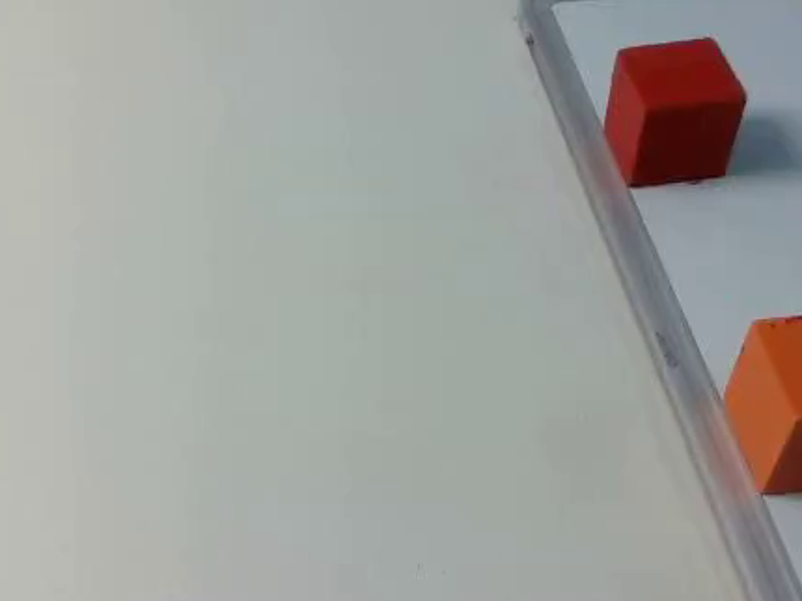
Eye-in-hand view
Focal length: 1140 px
Before the grasp: does the red cube fit within a 200 mm grip aperture? Write 1 for yes and 0 for no.
Answer:
1
Depth of the red cube from the viewer? Reply in plain English.
Answer:
Depth: 549 mm.
